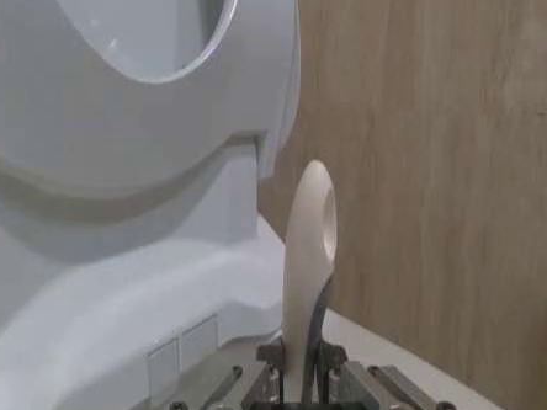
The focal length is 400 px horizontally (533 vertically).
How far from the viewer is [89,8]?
35.1 cm

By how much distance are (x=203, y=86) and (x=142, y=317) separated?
0.511 ft

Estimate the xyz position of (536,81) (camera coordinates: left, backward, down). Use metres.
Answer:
(-0.378, -0.571, -0.133)

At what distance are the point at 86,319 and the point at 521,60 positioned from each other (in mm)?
614

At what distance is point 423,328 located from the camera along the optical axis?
0.70 m

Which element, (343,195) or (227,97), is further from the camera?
(343,195)

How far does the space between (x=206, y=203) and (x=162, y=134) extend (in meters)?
0.08

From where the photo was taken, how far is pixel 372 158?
0.73 meters

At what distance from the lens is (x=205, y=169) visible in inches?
15.90

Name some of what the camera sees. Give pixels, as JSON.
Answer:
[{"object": "white handle", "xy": [306, 262]}]

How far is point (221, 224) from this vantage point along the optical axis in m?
0.42

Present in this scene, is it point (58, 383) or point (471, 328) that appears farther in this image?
point (471, 328)

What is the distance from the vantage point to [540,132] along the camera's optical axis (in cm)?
57.2

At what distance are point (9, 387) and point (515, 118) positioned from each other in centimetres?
65.0

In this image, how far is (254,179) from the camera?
0.45 m

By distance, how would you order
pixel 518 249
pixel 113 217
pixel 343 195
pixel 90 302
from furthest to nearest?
1. pixel 343 195
2. pixel 518 249
3. pixel 113 217
4. pixel 90 302

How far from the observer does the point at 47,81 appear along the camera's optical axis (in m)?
0.26

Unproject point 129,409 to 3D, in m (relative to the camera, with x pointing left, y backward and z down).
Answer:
(0.109, -0.301, 0.116)
